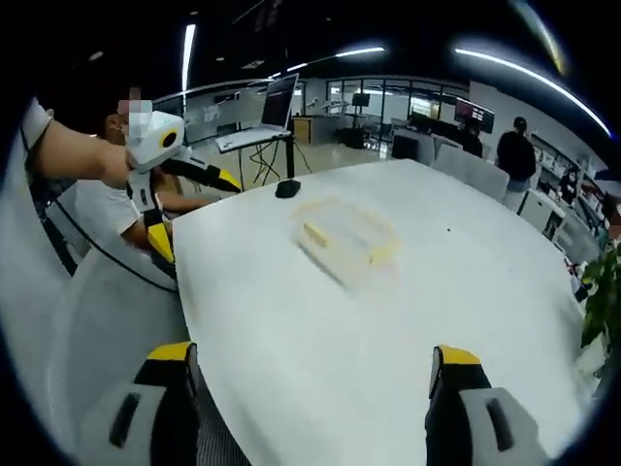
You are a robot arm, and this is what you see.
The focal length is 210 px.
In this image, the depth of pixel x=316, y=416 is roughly 6.6in.
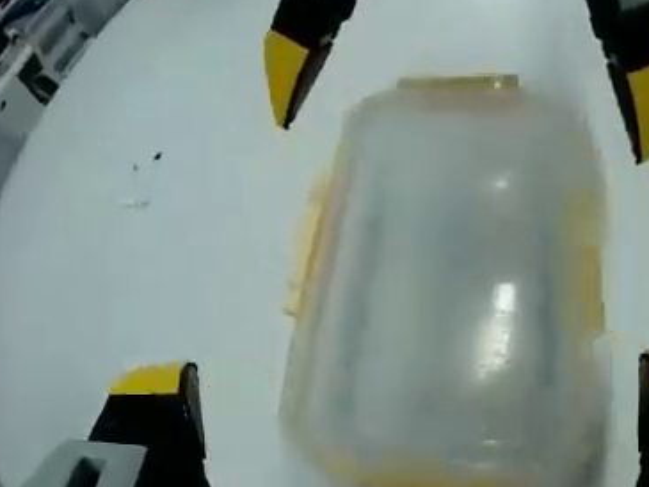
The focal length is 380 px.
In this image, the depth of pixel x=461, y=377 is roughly 6.8in.
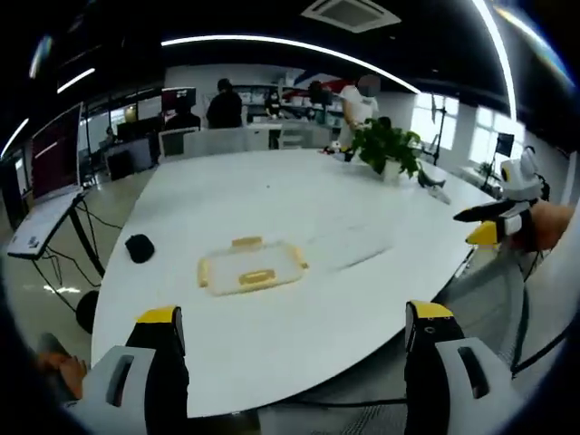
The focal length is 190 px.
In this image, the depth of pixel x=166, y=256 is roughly 13.6in.
